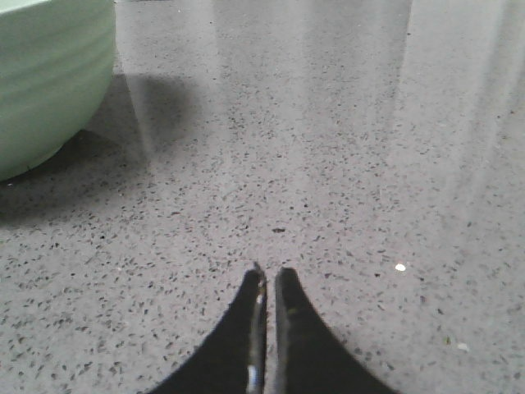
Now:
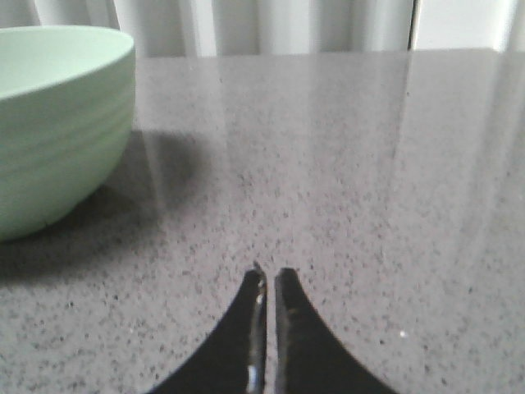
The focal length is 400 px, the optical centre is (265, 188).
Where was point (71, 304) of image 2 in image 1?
[56, 244]
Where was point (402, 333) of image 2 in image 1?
[398, 266]
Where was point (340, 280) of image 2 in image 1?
[335, 217]
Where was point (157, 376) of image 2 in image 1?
[145, 311]
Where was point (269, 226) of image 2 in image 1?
[262, 167]
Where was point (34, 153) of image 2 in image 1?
[4, 84]
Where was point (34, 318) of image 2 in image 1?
[18, 259]
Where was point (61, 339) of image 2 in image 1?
[46, 278]
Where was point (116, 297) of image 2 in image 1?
[102, 237]
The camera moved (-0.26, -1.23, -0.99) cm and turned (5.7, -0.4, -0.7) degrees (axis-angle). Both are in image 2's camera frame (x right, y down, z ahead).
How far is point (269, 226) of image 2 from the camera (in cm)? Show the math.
Match in image 1: (262, 167)
Lens distortion: small
Corrected for the turn = (262, 167) rotated by (-5.7, 0.4, 0.7) degrees = (265, 207)
Parallax in y = 207 - 226 = -19 px
Pixels from centre = 207 - 188 = 19 px
Depth = (focal length × move down - pixels from centre × move ahead) / parallax = (400 × (-1.23) - 19 × (-0.99)) / (-19) = (-492 - (-18.81)) / (-19) = -473.19 / (-19) = 24.9 cm
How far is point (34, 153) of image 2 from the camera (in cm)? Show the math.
Match in image 1: (4, 84)
Lens distortion: small
Corrected for the turn = (4, 84) rotated by (-5.7, 0.4, 0.7) degrees = (14, 123)
Parallax in y = 123 - 153 = -30 px
Pixels from centre = 123 - 188 = -65 px
Depth = (focal length × move down - pixels from centre × move ahead) / parallax = (400 × (-1.23) - (-65) × (-0.99)) / (-30) = (-492 - 64.35) / (-30) = -556.35 / (-30) = 18.5 cm
